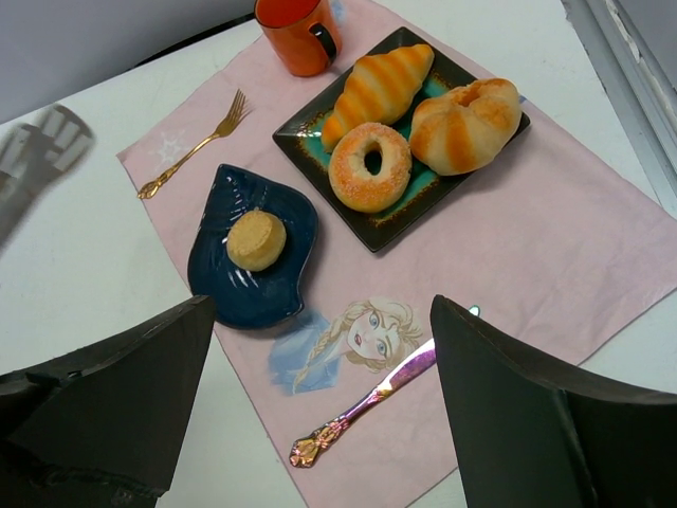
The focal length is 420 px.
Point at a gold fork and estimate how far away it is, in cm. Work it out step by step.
Position in the image: (229, 124)
Edges: (149, 198), (245, 101)
Apparent span = sqrt((245 - 149)**2 + (198 - 101)**2) = 136 px
Physical span ~ 18.6 cm
Depth = focal length * physical span / apparent span = 420 * 18.6 / 136 = 57.4 cm
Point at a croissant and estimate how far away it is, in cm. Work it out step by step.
Position in the image: (382, 87)
Edges: (346, 81), (404, 113)
Apparent span = sqrt((404 - 346)**2 + (113 - 81)**2) = 66 px
Physical span ~ 7.3 cm
Depth = focal length * physical span / apparent span = 420 * 7.3 / 66 = 46.5 cm
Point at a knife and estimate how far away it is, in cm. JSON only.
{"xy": [307, 449], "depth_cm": 39.0}
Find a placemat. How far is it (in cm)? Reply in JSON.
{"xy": [546, 240], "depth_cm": 38.1}
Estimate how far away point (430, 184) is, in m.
0.42
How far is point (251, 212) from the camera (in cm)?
45.0
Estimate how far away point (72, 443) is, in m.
0.07
